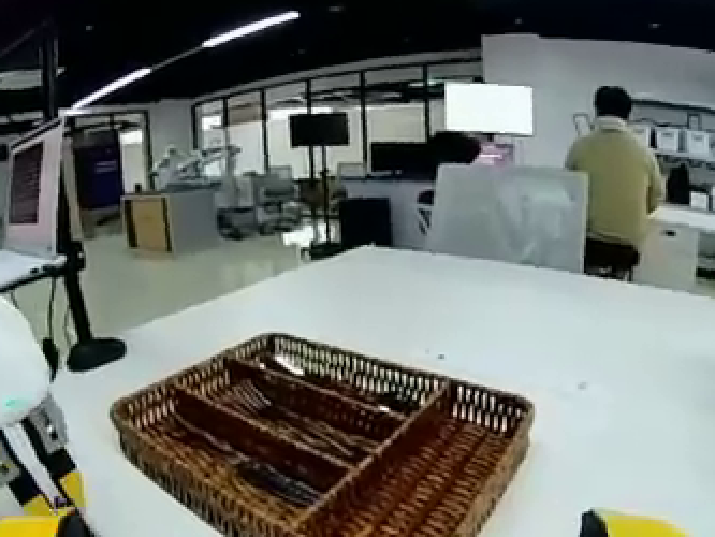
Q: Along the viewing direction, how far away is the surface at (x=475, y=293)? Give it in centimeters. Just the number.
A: 91
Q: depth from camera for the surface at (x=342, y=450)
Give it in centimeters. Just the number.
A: 41
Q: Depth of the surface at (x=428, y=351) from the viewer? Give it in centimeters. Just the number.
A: 64
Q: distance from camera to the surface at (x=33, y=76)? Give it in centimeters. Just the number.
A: 411
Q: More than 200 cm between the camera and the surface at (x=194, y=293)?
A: Yes.
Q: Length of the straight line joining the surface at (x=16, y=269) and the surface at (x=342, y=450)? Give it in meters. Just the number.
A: 0.62
